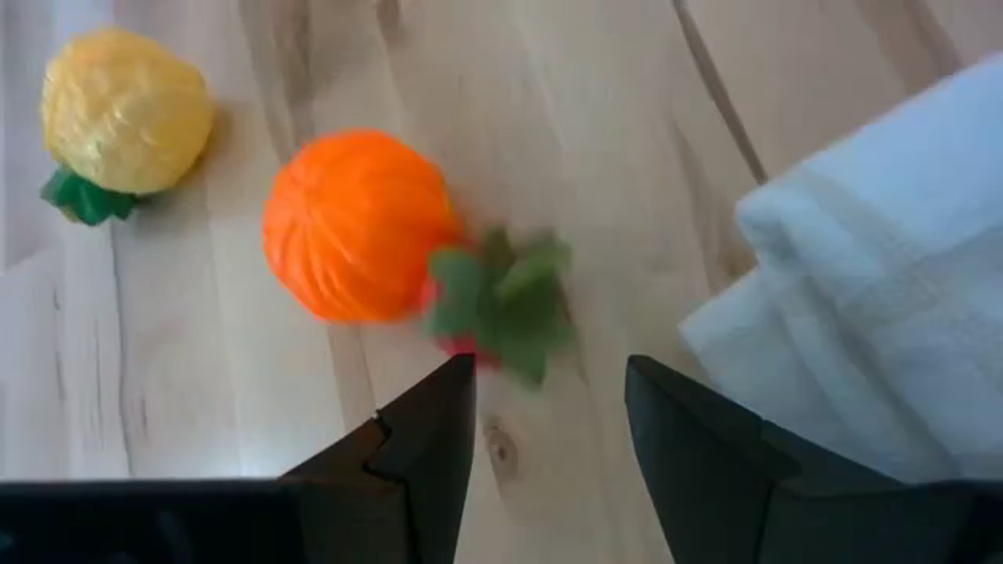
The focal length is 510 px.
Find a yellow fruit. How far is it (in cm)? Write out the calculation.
Pixel: (127, 104)
Opposite edges: (86, 176), (160, 47)
Size in the image = sqrt((160 - 86)^2 + (176 - 47)^2) = 149 px
Physical size ≈ 5.1 cm
Distance = focal length * physical size / size in the image = 510 * 5.1 / 149 = 17.5 cm
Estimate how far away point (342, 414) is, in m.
0.15
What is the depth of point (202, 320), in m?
0.18
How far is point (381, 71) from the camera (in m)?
0.17
